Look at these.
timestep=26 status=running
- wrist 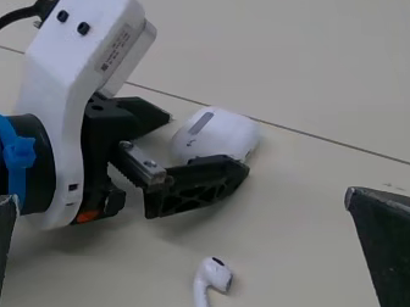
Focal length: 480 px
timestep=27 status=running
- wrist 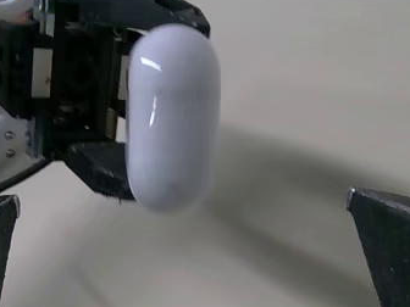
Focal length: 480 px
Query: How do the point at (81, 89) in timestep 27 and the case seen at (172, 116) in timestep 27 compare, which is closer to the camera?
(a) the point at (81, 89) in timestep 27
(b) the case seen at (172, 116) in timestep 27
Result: b
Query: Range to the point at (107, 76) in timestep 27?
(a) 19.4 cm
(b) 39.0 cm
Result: a
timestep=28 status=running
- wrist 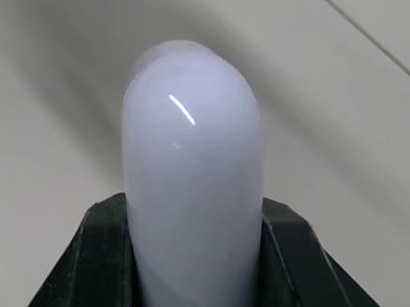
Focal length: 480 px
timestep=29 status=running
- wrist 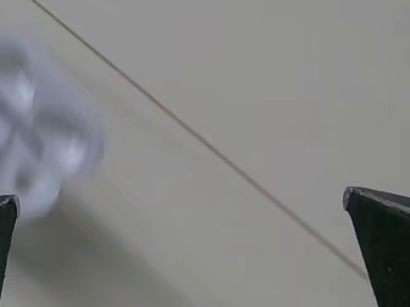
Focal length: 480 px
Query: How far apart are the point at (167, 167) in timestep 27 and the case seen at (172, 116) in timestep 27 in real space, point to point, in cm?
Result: 1.2 cm
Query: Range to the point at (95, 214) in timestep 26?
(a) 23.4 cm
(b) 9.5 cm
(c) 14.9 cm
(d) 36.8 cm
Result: a
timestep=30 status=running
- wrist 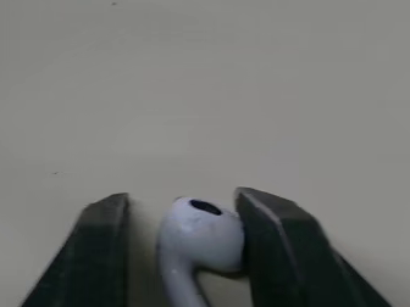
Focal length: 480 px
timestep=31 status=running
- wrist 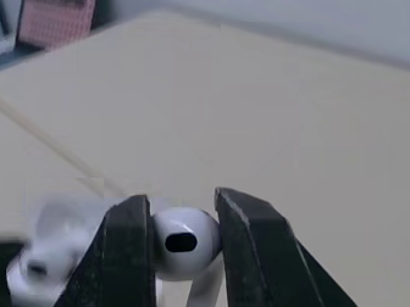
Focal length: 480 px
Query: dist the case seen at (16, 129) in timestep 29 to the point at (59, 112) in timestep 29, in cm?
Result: 1.5 cm
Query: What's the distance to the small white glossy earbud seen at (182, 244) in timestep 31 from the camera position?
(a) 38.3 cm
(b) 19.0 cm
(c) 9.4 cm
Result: c
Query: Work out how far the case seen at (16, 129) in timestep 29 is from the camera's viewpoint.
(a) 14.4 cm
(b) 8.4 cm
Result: a
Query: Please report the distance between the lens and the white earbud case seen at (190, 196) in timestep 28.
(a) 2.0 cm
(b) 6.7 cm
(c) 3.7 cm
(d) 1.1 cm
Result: b
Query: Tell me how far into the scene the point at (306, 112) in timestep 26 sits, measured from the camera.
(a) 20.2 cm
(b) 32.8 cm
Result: b
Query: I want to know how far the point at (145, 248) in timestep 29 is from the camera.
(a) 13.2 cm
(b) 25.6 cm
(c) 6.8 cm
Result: b
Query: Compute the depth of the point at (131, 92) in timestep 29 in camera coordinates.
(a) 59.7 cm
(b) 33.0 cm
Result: b
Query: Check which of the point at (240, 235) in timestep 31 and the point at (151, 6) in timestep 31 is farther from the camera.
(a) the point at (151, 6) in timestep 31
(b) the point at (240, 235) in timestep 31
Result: a
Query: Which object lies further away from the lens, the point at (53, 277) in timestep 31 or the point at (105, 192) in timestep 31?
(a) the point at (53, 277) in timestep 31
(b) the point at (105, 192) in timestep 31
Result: b
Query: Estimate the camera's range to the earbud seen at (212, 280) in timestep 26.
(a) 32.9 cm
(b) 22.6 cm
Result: b
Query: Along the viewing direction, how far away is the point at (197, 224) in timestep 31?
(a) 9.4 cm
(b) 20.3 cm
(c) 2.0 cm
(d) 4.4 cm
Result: a
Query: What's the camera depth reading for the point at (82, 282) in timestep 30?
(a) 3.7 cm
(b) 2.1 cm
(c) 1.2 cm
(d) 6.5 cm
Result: d
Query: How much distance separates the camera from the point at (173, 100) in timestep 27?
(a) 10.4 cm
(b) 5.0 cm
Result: a
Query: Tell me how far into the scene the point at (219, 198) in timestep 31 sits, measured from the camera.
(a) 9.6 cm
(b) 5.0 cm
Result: a
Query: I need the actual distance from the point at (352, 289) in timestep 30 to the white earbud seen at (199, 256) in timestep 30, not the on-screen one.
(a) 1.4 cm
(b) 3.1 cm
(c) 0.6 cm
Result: b
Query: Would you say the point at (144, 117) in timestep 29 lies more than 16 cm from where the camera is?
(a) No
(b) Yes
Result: b
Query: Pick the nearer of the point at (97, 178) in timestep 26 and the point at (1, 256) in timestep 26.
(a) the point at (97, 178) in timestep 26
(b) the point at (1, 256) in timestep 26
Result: b
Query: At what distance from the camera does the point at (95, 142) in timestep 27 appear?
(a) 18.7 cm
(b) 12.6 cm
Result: a
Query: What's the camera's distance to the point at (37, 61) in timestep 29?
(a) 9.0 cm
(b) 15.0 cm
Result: b
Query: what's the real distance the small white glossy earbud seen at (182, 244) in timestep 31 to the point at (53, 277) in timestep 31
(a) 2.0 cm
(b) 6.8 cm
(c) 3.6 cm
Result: b
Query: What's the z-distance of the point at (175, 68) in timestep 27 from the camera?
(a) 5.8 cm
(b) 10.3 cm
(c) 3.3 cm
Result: b
